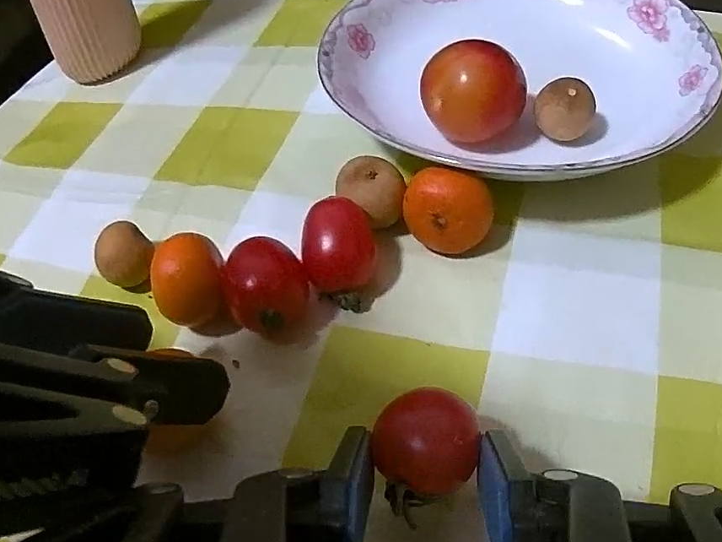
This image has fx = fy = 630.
Which is nearer the left edge of the frame, the brown longan or the red tomato near (426, 453)? -> the red tomato
Someone faces the lens and wants the brown longan. Starting from the red tomato near (426, 453), which way should they reach, their left or right? -> left
If a radar at the camera scanned the scene, which of the red tomato near (426, 453) or the brown longan would give the shorter echo delay? -> the red tomato
Suppose a radar at the camera lens pinged once. Would the echo off the brown longan arrive before the echo off the red tomato near (426, 453)? -> no
Between the large tomato near (473, 90) and the image centre, which has the larger pixel x-coordinate, the object or the centre? -> the object
